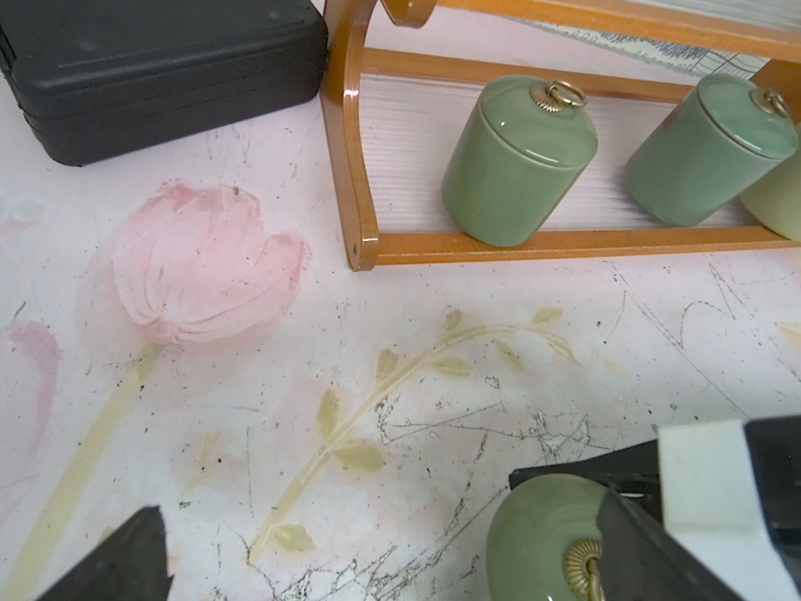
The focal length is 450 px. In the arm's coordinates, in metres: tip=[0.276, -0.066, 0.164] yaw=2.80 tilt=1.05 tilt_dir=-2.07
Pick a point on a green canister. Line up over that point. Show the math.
Green canister: pixel (526, 145)
Going straight down, the gripper lands at: (306, 559)
Error right in the picture: about 0.090 m
Error up in the picture: about 0.180 m
Picture right, in the arm's axes = (cos(yaw), sin(yaw)) = (cos(2.80), sin(2.80)) = (-0.942, 0.335)
Picture up, in the arm's axes = (-sin(yaw), cos(yaw)) = (-0.335, -0.942)
Move = error right * picture right + error up * picture up = 0.090 * (-0.942, 0.335) + 0.180 * (-0.335, -0.942) = (-0.145, -0.139) m
Target = tip + move = (0.276, -0.066) + (-0.145, -0.139) = (0.131, -0.205) m
Length of the move = sqrt((-0.145)^2 + (-0.139)^2) = 0.201 m
Lined up to begin with (within 0.02 m)? 0.201 >= 0.02, so no
